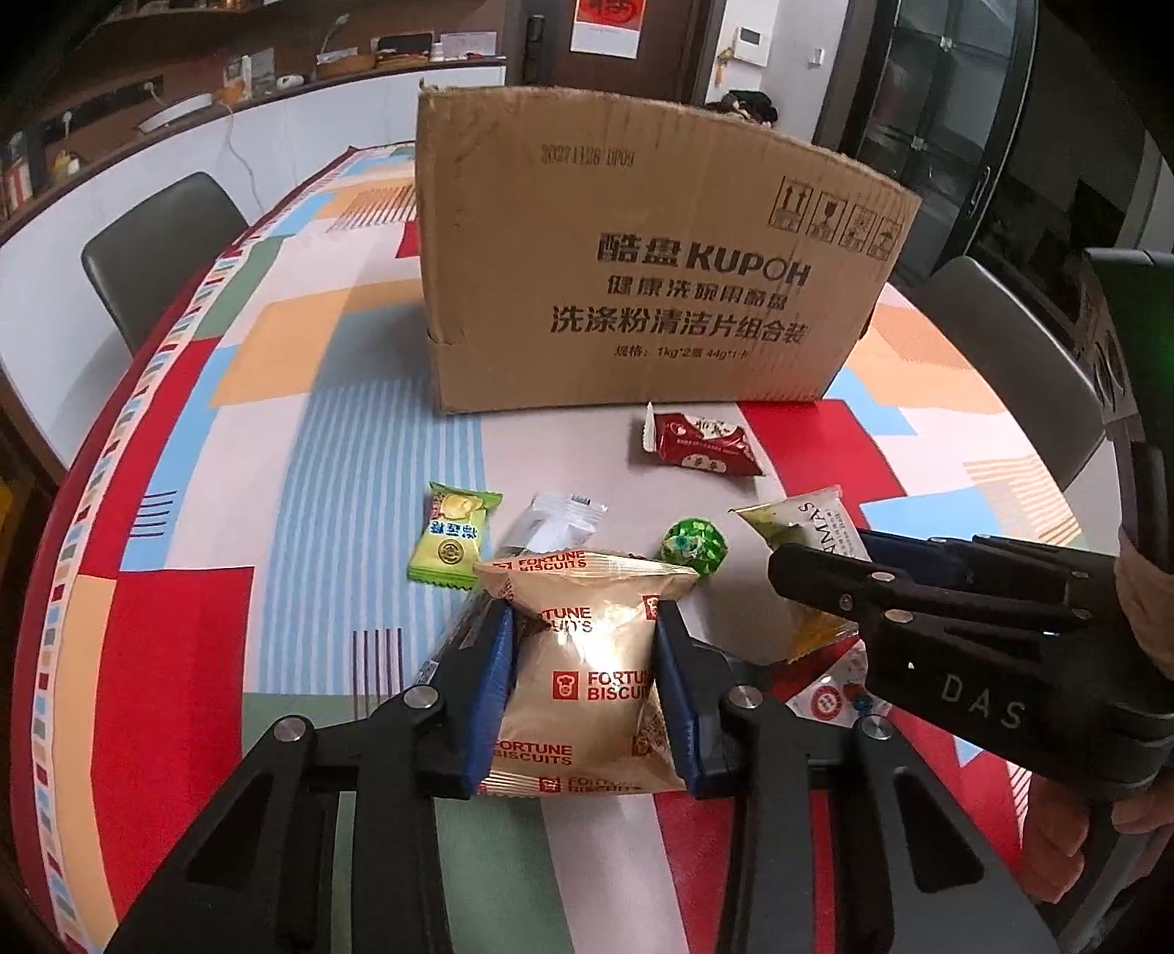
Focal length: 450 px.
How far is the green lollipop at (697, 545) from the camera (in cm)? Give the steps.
Real size ≈ 2.5 cm
Endpoints: (666, 533), (725, 556)
Size in pixels = sqrt((725 - 666)^2 + (556 - 533)^2) = 63 px
Depth = focal length * real size / size in pixels = 450 * 2.5 / 63 = 17.9 cm
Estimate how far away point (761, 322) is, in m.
0.19
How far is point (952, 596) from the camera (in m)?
0.08
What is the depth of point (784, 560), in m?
0.14
